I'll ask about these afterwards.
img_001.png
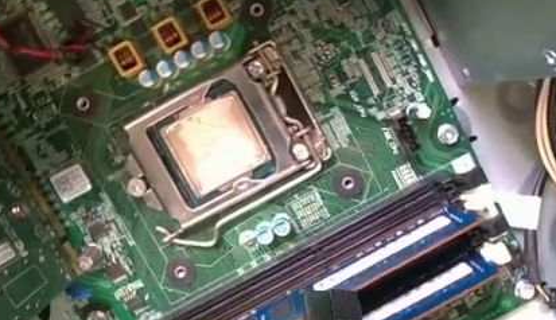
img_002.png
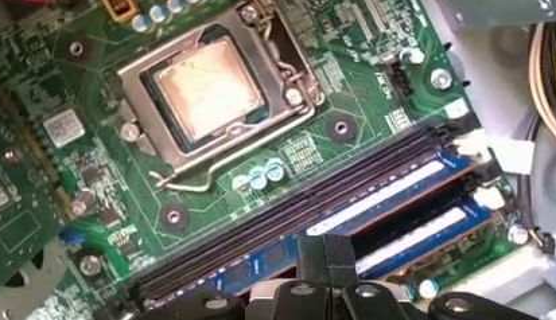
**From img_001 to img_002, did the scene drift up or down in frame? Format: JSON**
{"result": "up"}

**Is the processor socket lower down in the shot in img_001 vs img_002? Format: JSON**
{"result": "yes"}

